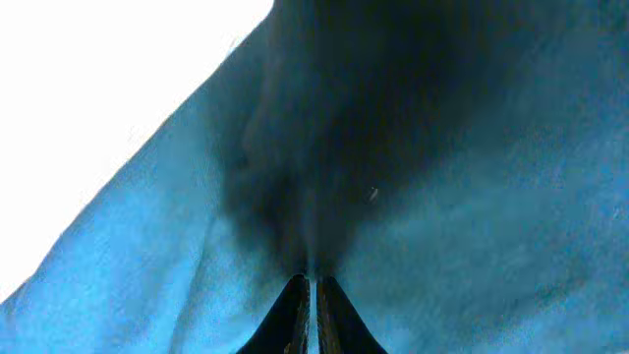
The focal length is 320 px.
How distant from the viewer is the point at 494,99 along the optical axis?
75 mm

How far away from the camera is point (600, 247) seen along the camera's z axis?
0.293 ft

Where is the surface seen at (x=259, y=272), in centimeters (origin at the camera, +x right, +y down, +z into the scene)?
(-1.8, 3.3, 10.7)

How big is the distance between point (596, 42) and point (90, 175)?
0.142 meters

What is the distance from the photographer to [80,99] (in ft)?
0.293

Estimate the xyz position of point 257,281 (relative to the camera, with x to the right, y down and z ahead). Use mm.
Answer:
(-19, 36, 109)

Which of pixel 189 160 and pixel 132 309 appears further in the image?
pixel 132 309

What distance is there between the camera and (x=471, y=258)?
0.323 feet

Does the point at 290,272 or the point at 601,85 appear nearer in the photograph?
the point at 601,85

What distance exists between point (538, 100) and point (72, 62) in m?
0.117

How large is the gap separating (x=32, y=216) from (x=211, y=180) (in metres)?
0.087

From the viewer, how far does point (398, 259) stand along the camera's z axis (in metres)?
0.101

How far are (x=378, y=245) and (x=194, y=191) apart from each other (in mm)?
60

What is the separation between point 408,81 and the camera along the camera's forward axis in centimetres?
7.6

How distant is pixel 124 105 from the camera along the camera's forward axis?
8.8cm

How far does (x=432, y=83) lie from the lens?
76 millimetres

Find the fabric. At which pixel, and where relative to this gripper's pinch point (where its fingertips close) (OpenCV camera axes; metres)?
(443, 197), offset (0.037, -0.029, -0.005)

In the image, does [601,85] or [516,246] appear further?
[516,246]
